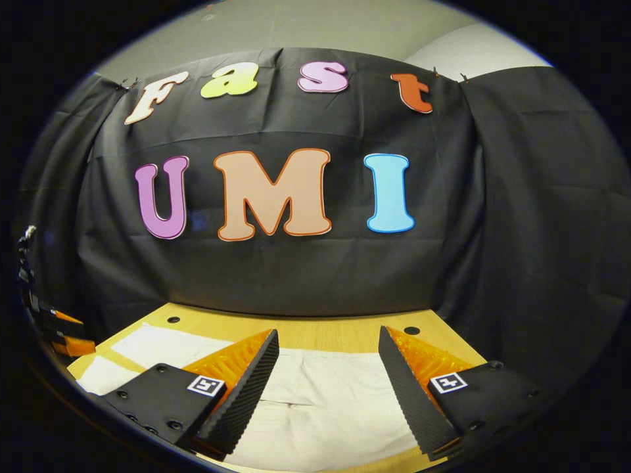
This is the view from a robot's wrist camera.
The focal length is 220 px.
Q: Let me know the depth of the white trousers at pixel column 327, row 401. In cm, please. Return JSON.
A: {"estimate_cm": 29.6}
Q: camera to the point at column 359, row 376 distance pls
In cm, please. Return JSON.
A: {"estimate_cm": 36.0}
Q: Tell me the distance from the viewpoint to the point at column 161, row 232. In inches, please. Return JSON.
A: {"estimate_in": 23.8}
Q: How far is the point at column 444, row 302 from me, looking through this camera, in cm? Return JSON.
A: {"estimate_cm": 66.3}
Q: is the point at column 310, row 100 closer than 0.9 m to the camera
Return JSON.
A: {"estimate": true}
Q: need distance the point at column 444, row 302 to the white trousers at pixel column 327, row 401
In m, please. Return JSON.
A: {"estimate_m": 0.606}
